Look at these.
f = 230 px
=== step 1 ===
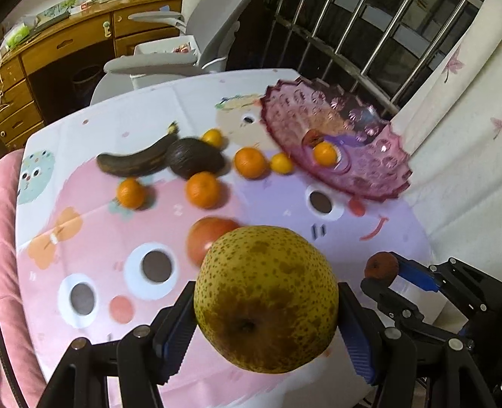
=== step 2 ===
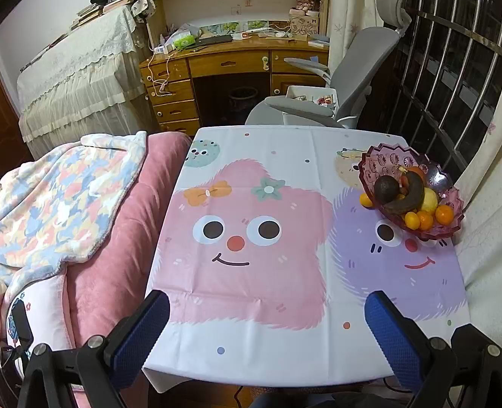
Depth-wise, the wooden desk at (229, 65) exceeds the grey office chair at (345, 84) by 419 millimeters.
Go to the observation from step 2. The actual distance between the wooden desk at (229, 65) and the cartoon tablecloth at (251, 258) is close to 1246 millimeters.
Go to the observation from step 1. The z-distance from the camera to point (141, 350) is 62 millimeters.
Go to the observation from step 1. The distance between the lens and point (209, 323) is 86 millimeters.
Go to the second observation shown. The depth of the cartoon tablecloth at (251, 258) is 424 millimeters.
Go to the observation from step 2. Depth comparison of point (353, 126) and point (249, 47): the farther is point (249, 47).
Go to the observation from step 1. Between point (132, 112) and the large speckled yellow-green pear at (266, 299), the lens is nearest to the large speckled yellow-green pear at (266, 299).
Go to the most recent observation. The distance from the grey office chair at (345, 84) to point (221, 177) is 672 millimeters.
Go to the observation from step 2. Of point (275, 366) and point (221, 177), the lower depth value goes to point (275, 366).
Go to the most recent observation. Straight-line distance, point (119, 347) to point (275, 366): 324 millimeters.
